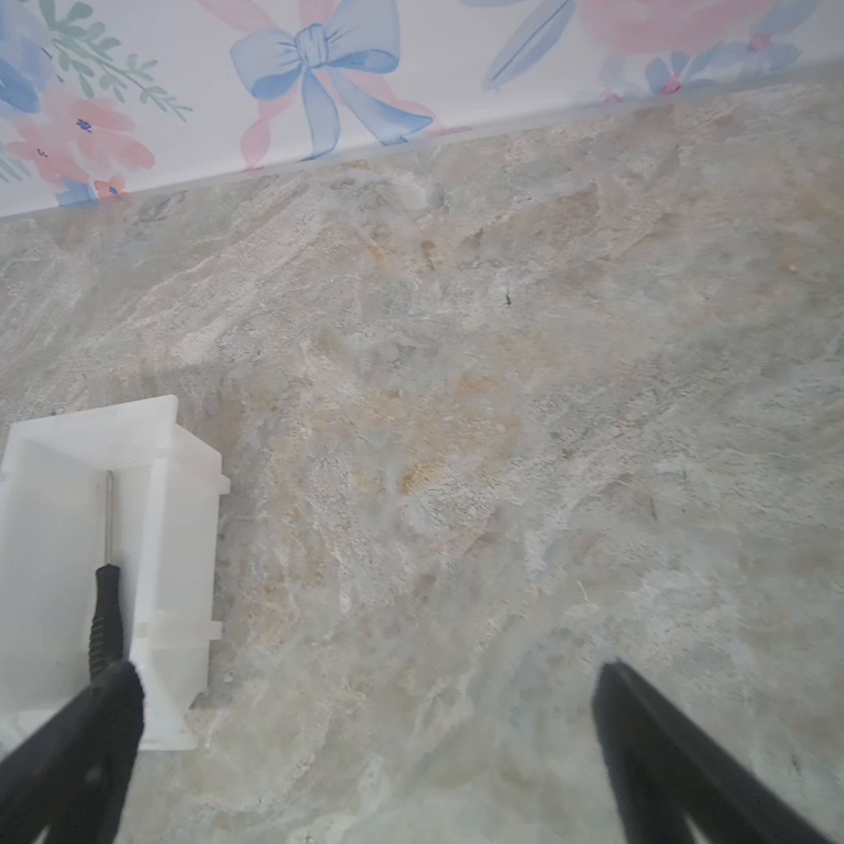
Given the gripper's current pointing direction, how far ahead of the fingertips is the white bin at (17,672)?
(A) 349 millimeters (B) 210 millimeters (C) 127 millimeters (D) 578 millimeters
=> C
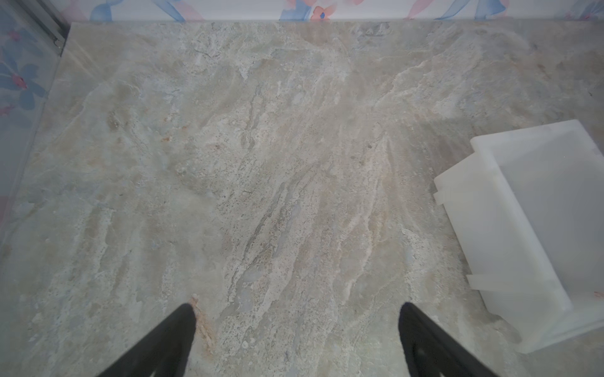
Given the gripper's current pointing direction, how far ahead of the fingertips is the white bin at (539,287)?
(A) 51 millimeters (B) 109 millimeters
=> A
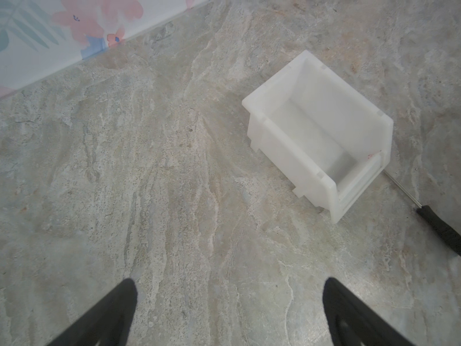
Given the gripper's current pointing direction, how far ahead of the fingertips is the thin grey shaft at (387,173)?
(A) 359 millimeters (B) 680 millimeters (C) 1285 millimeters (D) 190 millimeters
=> D
